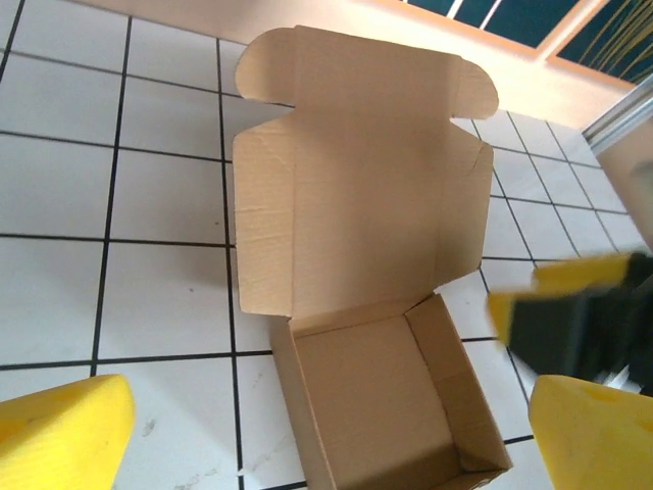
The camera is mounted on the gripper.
Question: Where in the image can you see the tray?
Answer: 375,400

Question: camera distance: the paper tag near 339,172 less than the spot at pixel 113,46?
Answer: not found

